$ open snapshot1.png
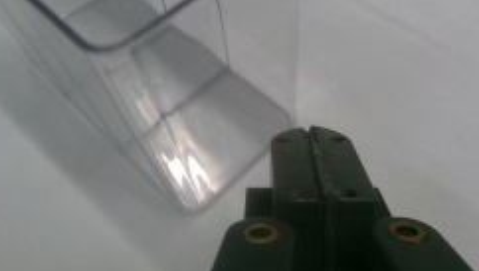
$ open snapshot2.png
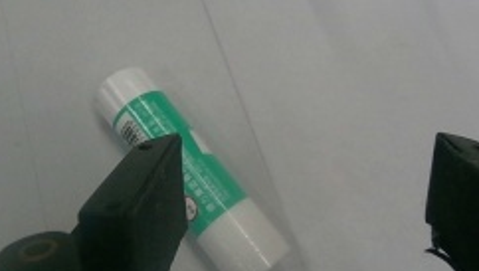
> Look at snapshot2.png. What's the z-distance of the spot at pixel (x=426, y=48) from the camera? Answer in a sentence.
The distance between the camera and the spot at pixel (x=426, y=48) comes out to 21.3 cm.
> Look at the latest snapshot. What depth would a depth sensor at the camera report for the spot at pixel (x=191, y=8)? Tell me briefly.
The depth at the spot at pixel (x=191, y=8) is 21.5 cm.
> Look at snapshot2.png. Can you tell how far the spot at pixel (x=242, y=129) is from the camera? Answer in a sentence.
The distance between the camera and the spot at pixel (x=242, y=129) comes out to 19.4 cm.
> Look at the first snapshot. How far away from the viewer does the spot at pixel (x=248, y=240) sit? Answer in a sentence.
The camera sees the spot at pixel (x=248, y=240) at a depth of 7.0 cm.
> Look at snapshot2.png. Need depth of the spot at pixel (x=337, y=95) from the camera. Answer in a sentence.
In camera coordinates, the spot at pixel (x=337, y=95) has a depth of 20.2 cm.
